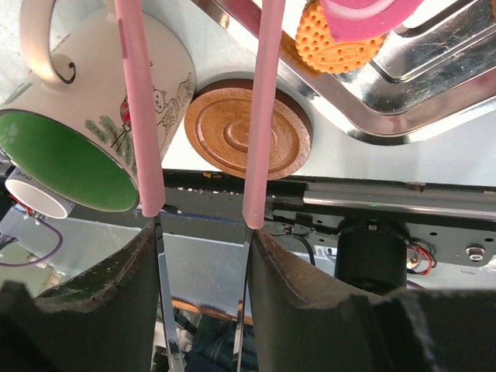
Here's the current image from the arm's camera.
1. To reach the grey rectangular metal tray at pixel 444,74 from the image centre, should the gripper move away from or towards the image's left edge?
away from
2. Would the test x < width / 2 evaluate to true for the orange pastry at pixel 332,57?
no
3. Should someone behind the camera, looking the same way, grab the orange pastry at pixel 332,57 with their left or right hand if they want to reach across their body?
left
